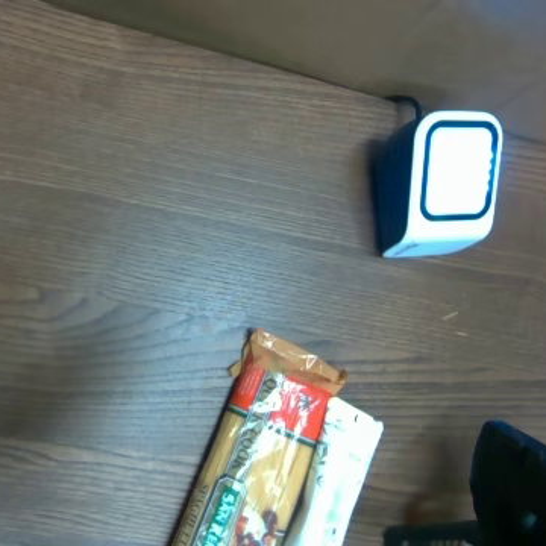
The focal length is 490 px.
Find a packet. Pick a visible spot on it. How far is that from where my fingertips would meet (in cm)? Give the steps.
Where the fingertips would meet: at (201, 449), depth ≈ 9.5 cm
Packet: at (244, 493), depth ≈ 39.9 cm
Ahead = object depth − fingertip depth = 39.9 − 9.5 = 30.4 cm
Right of the fingertips ≈ 3.3 cm
Down from the fingertips ≈ 14.4 cm
Distance = √(ahead² + right² + down²) = √(30.4² + 3.3² + 14.4²) = 33.8 cm
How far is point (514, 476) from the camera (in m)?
0.076
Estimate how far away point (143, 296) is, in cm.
43.5
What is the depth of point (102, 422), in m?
0.414
